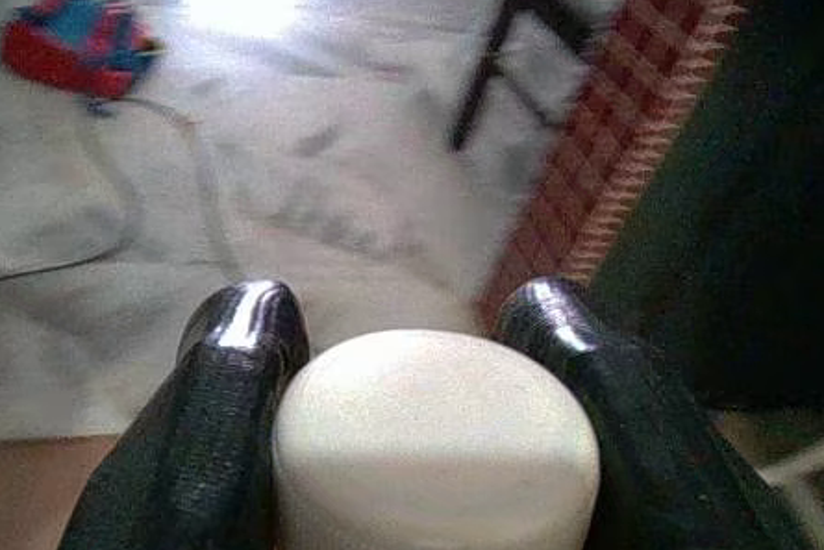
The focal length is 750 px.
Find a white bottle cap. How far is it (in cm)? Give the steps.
Position in the image: (436, 465)
Edge pixels: (276, 488), (582, 546)
Size in the image = √((582 - 276)² + (546 - 488)²) = 311 px
Actual size ≈ 2.6 cm
Distance = focal length × actual size / size in the image = 750 × 2.6 / 311 = 6.3 cm
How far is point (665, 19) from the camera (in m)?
0.754
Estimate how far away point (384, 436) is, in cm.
6.6
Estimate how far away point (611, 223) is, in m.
0.858
